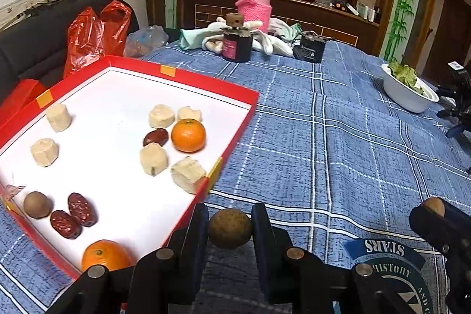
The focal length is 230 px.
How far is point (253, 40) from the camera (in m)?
0.433
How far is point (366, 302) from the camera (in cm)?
5.0
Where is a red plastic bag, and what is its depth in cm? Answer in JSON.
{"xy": [94, 37], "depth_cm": 67.7}
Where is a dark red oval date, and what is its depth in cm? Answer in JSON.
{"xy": [81, 210], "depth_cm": 14.4}
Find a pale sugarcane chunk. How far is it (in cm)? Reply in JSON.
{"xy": [44, 150], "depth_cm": 17.6}
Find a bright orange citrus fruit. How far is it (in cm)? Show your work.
Position in the image: (189, 135)
Endpoints: (170, 135), (206, 135)
Apparent span = 206 - 170 = 36 px
Physical span: about 3.3 cm
Depth = focal length * physical span / apparent span = 230 * 3.3 / 36 = 21.1 cm
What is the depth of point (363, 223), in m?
0.179
